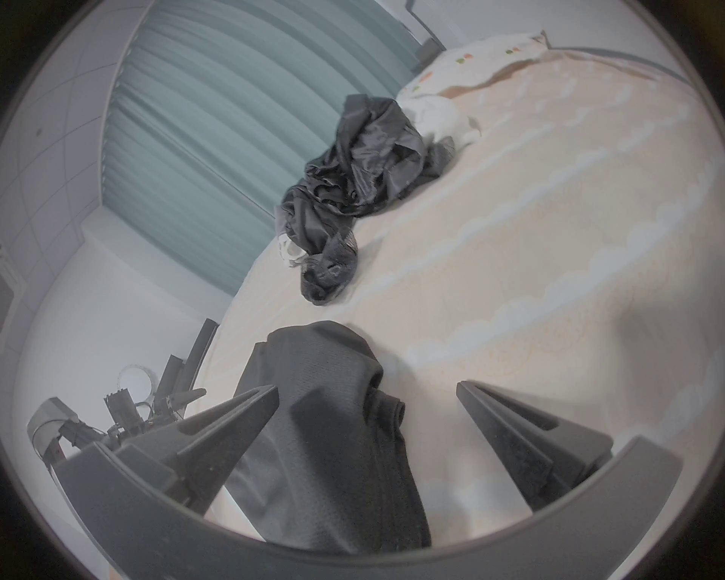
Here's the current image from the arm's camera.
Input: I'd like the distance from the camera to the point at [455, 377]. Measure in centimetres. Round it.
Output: 8 cm
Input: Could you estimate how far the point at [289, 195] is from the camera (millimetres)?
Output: 267 mm
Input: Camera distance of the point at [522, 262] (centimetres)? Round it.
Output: 8 cm
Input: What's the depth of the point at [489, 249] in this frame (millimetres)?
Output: 96 mm
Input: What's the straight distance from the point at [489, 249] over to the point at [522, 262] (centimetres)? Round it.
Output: 2 cm
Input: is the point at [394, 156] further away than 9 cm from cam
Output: yes
